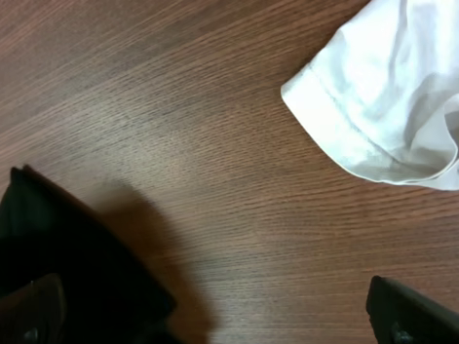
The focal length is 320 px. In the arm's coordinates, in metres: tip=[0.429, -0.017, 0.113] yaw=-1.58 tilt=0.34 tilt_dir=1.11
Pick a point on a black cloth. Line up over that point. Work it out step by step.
Black cloth: at (45, 239)
Where the gripper would land: (281, 177)
Error right in the picture ≈ -0.210 m
Error up in the picture ≈ -0.077 m
Picture right, in the arm's axes = (cos(yaw), sin(yaw)) = (cos(-1.58), sin(-1.58)) = (-0.009, -1.000)
Picture up, in the arm's axes = (-sin(yaw), cos(yaw)) = (1.000, -0.009)
Move = error right · picture right + error up · picture up = -0.210 · (-0.009, -1.000) + (-0.077) · (1.000, -0.009) = (-0.075, 0.211) m
Target = tip + move = (0.429, -0.017) + (-0.075, 0.211) = (0.354, 0.194) m
Distance to move = √((-0.075)² + 0.211²) = 0.224 m
Lined up before the move (within 0.02 m)? 0.224 ≥ 0.02, so no
